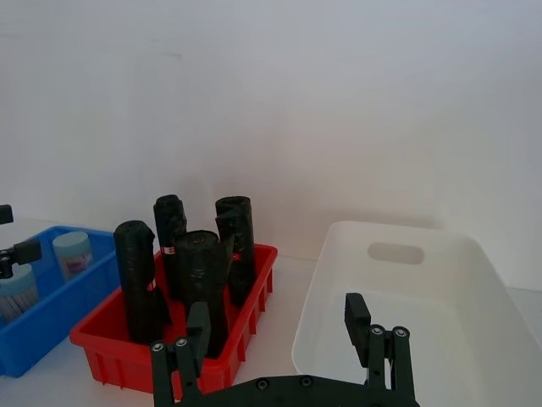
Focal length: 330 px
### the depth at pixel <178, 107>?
Somewhere near 58.0 cm.

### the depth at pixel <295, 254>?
Somewhere near 62.8 cm.

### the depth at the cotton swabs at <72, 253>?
Somewhere near 50.6 cm.

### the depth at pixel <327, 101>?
Somewhere near 50.9 cm.

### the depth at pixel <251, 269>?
Somewhere near 47.2 cm.

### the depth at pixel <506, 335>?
Somewhere near 32.6 cm.

